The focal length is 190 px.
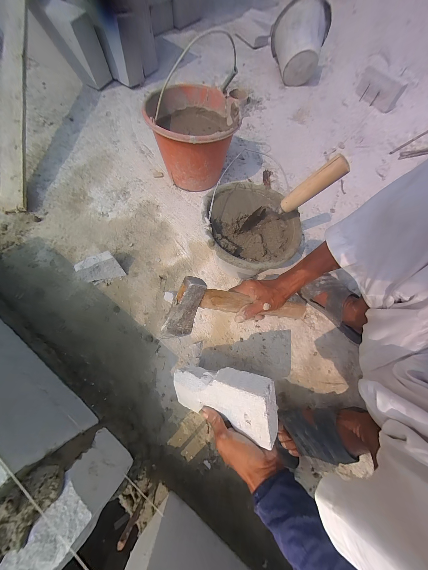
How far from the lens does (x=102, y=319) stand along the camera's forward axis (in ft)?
1.667

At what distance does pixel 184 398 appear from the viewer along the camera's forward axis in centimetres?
38.0

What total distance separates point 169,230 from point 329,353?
59.6cm

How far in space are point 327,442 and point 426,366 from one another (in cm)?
25.2

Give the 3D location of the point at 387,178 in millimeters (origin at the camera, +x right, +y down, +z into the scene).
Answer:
(693, -424, 757)

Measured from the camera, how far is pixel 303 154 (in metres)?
0.784

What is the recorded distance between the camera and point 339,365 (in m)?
0.499

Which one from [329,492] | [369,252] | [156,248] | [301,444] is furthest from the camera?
[156,248]

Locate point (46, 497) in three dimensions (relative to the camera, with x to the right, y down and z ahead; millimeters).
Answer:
(-208, 264, 235)

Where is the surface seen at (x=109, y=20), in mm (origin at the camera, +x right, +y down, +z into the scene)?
(-428, -1083, 777)

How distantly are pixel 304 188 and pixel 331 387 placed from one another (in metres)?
0.471

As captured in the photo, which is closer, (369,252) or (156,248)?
(369,252)

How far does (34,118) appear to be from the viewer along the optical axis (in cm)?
85.3

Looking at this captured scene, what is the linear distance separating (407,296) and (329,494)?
20.7 cm

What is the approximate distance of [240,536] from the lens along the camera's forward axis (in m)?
0.361

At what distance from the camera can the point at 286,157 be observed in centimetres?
75.9

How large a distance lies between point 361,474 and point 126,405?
1.751 ft

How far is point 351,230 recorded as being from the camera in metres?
0.240

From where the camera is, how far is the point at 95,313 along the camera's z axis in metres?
0.513

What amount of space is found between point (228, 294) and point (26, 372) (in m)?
0.410

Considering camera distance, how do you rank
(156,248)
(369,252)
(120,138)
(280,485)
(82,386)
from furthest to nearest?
1. (120,138)
2. (156,248)
3. (82,386)
4. (280,485)
5. (369,252)

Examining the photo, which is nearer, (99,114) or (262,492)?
(262,492)

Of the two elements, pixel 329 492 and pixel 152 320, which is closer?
pixel 329 492
